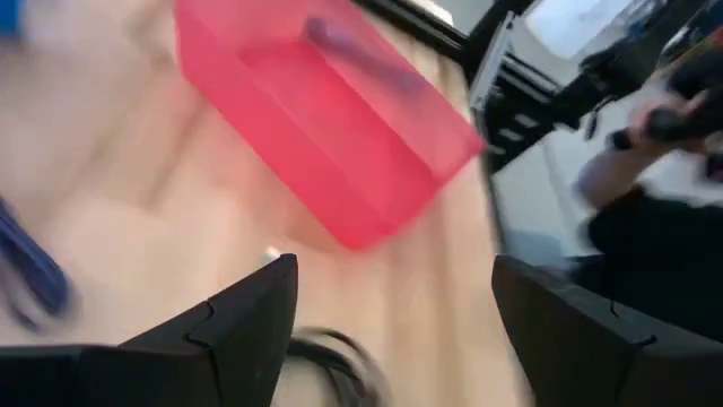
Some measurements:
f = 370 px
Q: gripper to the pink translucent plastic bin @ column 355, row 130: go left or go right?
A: left
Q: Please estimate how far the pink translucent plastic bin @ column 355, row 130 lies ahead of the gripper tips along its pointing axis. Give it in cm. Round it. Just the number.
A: 30
